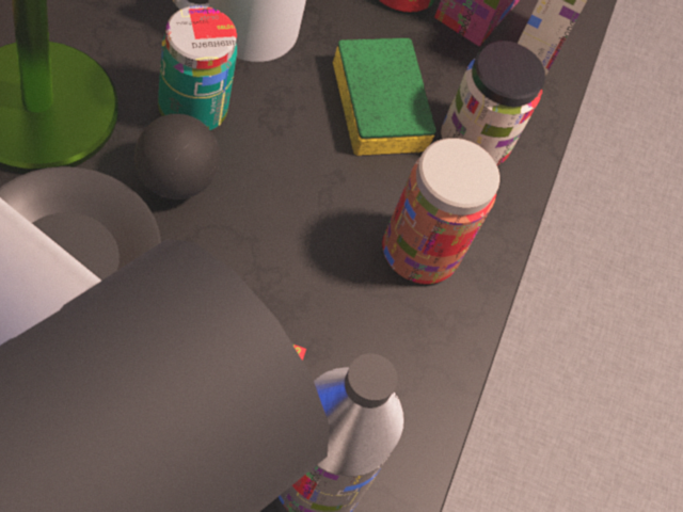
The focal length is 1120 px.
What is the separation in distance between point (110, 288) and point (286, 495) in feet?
1.612

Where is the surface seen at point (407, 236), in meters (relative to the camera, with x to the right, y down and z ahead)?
(0.053, -0.016, 0.896)

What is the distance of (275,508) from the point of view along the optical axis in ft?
2.715

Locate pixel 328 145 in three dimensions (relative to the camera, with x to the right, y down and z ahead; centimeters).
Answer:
(-1.2, -9.9, 99.9)

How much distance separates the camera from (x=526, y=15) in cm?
112.2

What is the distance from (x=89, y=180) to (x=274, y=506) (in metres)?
0.306

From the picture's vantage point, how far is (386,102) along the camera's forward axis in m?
0.995

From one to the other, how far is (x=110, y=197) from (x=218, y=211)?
9.1 cm

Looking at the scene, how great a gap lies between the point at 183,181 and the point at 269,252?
96 millimetres

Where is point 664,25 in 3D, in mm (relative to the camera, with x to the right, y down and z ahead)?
(628, -449, 2188)

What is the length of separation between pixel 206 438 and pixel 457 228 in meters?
0.572

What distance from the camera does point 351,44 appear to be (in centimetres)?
102.1

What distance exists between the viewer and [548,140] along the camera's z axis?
41.27 inches

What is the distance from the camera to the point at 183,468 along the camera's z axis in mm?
306

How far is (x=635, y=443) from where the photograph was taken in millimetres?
1729

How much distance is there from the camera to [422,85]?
3.319 ft

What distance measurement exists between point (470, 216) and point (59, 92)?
372 mm

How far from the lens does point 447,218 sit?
853 mm
